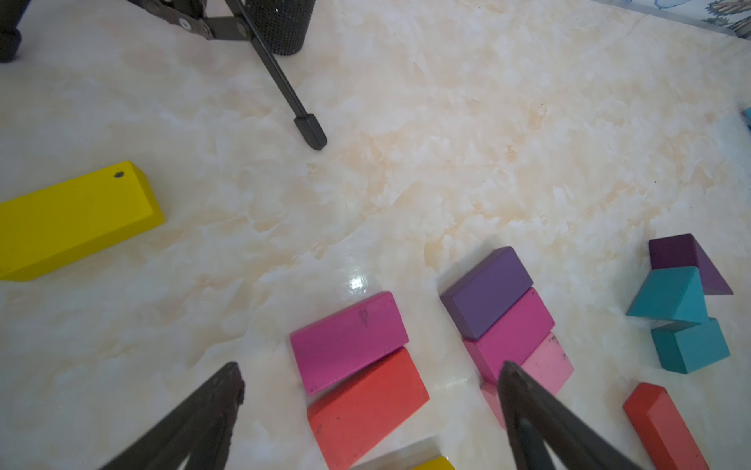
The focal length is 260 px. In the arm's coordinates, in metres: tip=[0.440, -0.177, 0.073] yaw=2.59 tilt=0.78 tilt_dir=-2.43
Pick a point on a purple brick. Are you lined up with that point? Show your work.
Purple brick: at (483, 294)
Going straight down, the gripper lands at: (347, 355)
Gap right in the image ≈ 0.087 m
Gap up in the image ≈ 0.029 m
Image right, in the arm's axes = (cos(yaw), sin(yaw)) = (cos(2.59), sin(2.59)) = (-0.852, 0.524)
Image up, in the arm's axes = (-sin(yaw), cos(yaw)) = (-0.524, -0.852)
Move = gap right × image right + gap up × image up = 0.087 × (-0.852, 0.524) + 0.029 × (-0.524, -0.852) = (-0.089, 0.021) m
Goal = tip + move = (0.440, -0.177) + (-0.089, 0.021) = (0.351, -0.156) m
Length of the move = √((-0.089)² + 0.021²) = 0.091 m
Lined up (within 0.02 m)? 0.091 ≥ 0.02, so no
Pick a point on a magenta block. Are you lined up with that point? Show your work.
Magenta block: at (348, 340)
Going straight down, the gripper lands at: (347, 355)
Gap right in the image ≈ 0.000 m
Gap up in the image ≈ 0.007 m
Image right, in the arm's axes = (cos(yaw), sin(yaw)) = (cos(2.59), sin(2.59)) = (-0.852, 0.524)
Image up, in the arm's axes = (-sin(yaw), cos(yaw)) = (-0.524, -0.852)
Move = gap right × image right + gap up × image up = 0.000 × (-0.852, 0.524) + 0.007 × (-0.524, -0.852) = (-0.004, -0.006) m
Goal = tip + move = (0.440, -0.177) + (-0.004, -0.006) = (0.436, -0.183) m
Length of the move = √((-0.004)² + (-0.006)²) = 0.007 m
Lined up (within 0.02 m)? 0.007 < 0.02, so yes
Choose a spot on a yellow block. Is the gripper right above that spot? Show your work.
Yellow block: at (71, 219)
Going straight down, the gripper lands at: (347, 355)
Gap right in the image ≈ -0.128 m
Gap up in the image ≈ 0.060 m
Image right, in the arm's axes = (cos(yaw), sin(yaw)) = (cos(2.59), sin(2.59)) = (-0.852, 0.524)
Image up, in the arm's axes = (-sin(yaw), cos(yaw)) = (-0.524, -0.852)
Move = gap right × image right + gap up × image up = -0.128 × (-0.852, 0.524) + 0.060 × (-0.524, -0.852) = (0.078, -0.118) m
Goal = tip + move = (0.440, -0.177) + (0.078, -0.118) = (0.518, -0.295) m
Length of the move = √(0.078² + (-0.118)²) = 0.141 m
Lined up (within 0.02 m)? 0.141 ≥ 0.02, so no
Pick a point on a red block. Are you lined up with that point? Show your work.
Red block: at (650, 408)
Going straight down, the gripper lands at: (347, 355)
Gap right in the image ≈ 0.217 m
Gap up in the image ≈ -0.043 m
Image right, in the arm's axes = (cos(yaw), sin(yaw)) = (cos(2.59), sin(2.59)) = (-0.852, 0.524)
Image up, in the arm's axes = (-sin(yaw), cos(yaw)) = (-0.524, -0.852)
Move = gap right × image right + gap up × image up = 0.217 × (-0.852, 0.524) + (-0.043) × (-0.524, -0.852) = (-0.162, 0.150) m
Goal = tip + move = (0.440, -0.177) + (-0.162, 0.150) = (0.278, -0.027) m
Length of the move = √((-0.162)² + 0.150²) = 0.221 m
Lined up (within 0.02 m)? 0.221 ≥ 0.02, so no
